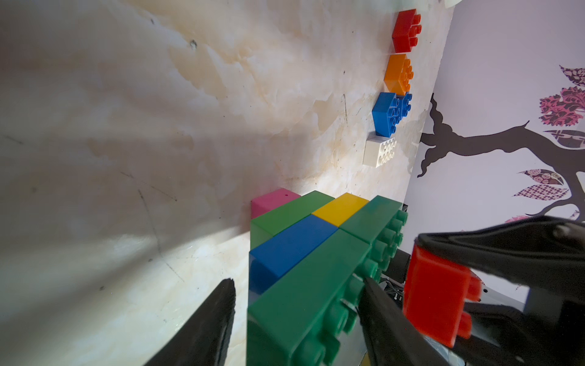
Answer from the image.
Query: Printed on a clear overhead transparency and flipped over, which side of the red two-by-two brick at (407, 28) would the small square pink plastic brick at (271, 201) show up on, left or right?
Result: Right.
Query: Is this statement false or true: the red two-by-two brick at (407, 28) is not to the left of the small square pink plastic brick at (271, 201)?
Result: True.
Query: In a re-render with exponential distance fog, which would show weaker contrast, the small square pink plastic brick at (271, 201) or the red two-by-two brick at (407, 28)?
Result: The red two-by-two brick.
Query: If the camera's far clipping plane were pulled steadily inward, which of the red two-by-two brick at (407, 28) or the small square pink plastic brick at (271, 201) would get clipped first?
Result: The red two-by-two brick.
